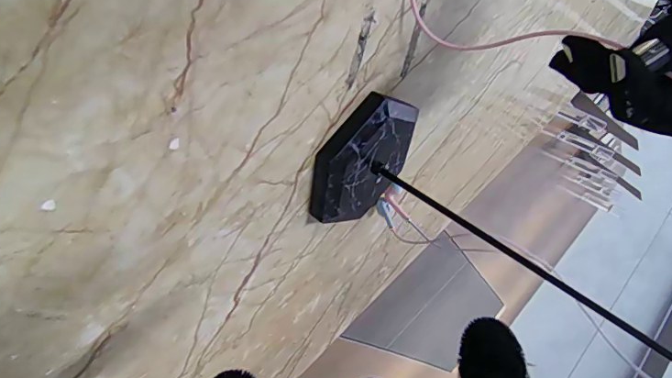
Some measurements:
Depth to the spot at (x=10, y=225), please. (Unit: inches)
It's 6.7 in away.
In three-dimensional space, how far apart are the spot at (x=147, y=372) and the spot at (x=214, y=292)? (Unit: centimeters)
It's about 5.6 cm.
